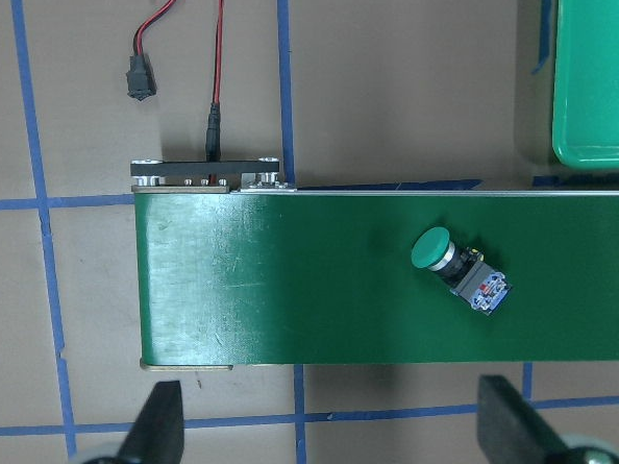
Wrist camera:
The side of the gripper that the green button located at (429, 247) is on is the right.
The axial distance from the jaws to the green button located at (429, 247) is 24 cm.
